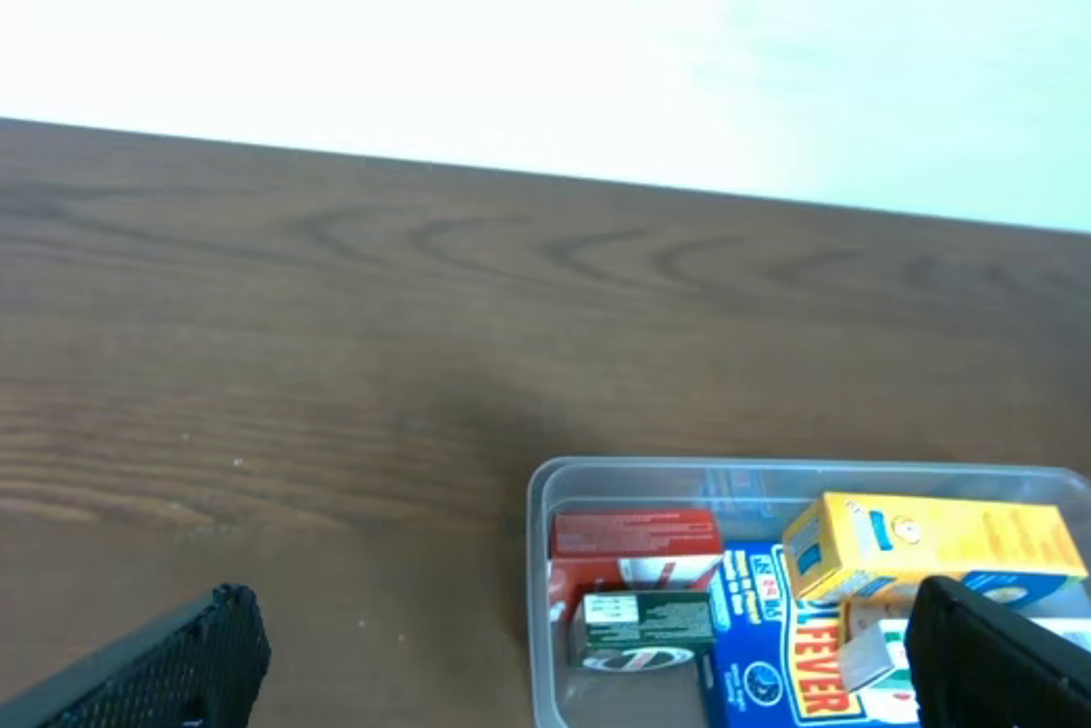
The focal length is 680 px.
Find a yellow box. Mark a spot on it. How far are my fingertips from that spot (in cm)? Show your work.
Where the fingertips would meet: pixel (564, 617), depth ~ 9.5 cm
Yellow box: pixel (868, 543), depth ~ 34.1 cm
Ahead = object depth - fingertip depth = 34.1 - 9.5 = 24.6 cm
Right of the fingertips ~ 15.1 cm
Down from the fingertips ~ 5.0 cm
Total distance = sqrt(ahead**2 + right**2 + down**2) = sqrt(24.6**2 + 15.1**2 + 5.0**2) = 29.3 cm
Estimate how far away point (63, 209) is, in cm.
49.8
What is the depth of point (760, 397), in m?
0.500
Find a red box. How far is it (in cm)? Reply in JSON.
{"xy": [618, 549], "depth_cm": 32.8}
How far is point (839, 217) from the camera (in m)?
0.649
